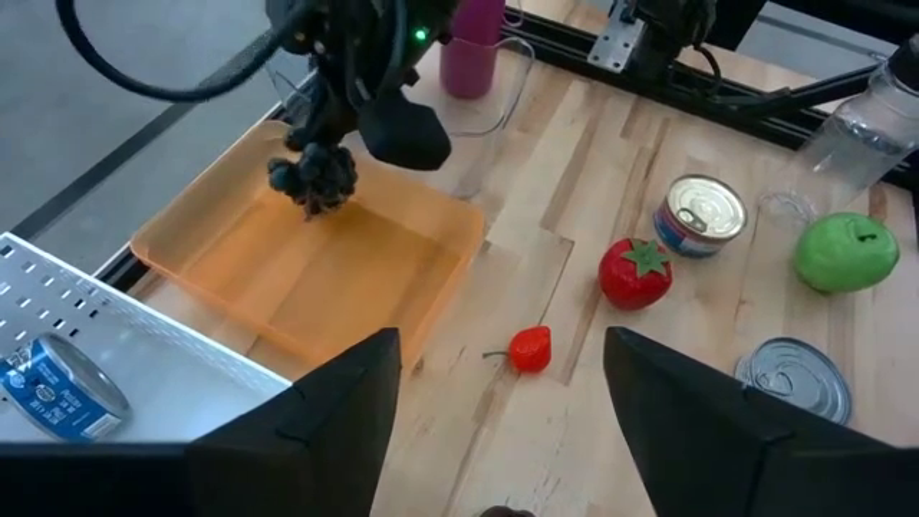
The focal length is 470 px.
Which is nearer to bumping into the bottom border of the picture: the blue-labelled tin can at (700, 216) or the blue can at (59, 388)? the blue can
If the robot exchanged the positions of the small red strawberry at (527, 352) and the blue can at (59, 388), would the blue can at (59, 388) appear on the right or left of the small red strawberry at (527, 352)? right
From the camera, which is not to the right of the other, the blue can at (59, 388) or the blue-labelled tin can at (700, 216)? the blue can
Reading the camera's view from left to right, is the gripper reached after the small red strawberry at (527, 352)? no
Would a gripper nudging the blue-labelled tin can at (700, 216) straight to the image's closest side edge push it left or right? right
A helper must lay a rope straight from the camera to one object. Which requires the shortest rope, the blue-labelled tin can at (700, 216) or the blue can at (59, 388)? the blue can
